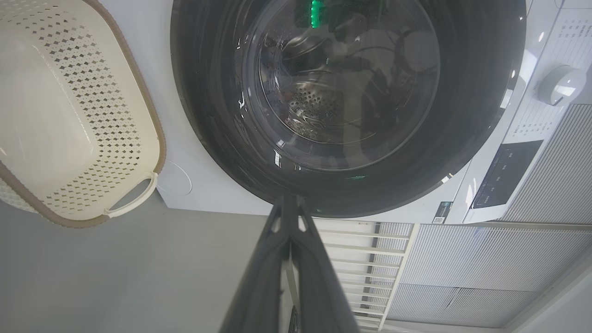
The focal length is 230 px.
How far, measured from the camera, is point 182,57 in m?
0.322

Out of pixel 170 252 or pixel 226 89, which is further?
pixel 170 252

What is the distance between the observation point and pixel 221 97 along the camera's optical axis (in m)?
0.356

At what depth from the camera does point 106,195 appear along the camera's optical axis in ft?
1.094

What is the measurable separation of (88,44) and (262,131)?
30.0cm

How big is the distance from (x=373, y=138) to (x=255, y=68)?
232mm

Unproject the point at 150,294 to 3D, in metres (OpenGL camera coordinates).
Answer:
(-0.362, -0.330, -0.551)

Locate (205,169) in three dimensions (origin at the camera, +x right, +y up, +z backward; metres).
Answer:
(-0.190, -0.014, -0.478)

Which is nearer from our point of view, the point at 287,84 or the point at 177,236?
the point at 287,84

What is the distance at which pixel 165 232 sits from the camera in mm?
605

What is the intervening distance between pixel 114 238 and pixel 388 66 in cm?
61.2

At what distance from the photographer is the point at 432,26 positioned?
0.289 m

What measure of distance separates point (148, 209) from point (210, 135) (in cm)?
31.6

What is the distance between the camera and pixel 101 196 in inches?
13.04

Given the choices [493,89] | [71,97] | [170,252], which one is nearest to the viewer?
[493,89]

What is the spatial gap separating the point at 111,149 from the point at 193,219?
377mm

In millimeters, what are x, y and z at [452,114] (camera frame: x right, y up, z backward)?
(228, 70, -323)

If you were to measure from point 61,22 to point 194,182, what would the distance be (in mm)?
344

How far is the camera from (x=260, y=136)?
403 mm

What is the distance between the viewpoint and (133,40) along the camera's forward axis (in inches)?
13.62

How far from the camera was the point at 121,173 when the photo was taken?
1.254ft

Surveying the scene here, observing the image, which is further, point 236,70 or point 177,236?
point 177,236

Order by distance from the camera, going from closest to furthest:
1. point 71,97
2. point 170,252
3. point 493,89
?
point 493,89 < point 71,97 < point 170,252
